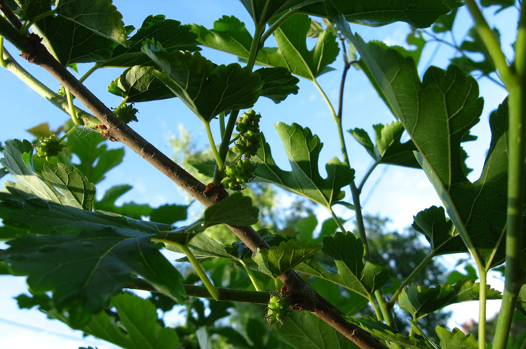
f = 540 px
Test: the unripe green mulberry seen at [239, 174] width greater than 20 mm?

no

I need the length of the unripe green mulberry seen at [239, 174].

close to 14 mm

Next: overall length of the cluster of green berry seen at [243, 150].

31 mm end to end.

